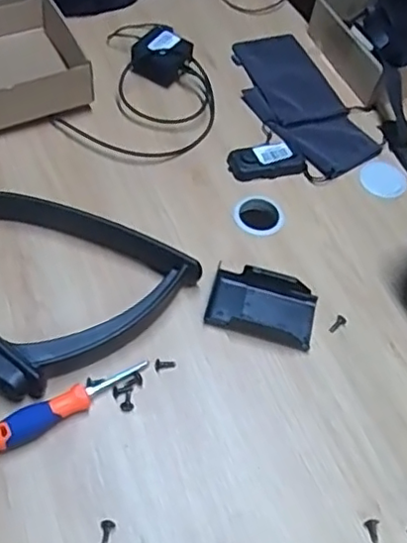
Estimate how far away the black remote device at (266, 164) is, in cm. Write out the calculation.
Opposite edges: (228, 168), (303, 158)
True size ≈ 10.9 cm
Apparent size = √((303 − 228)² + (168 − 158)²) = 76 px
Focal length ≈ 600 px
Distance = focal length × true size ÷ apparent size = 600 × 10.9 ÷ 76 = 86.1 cm
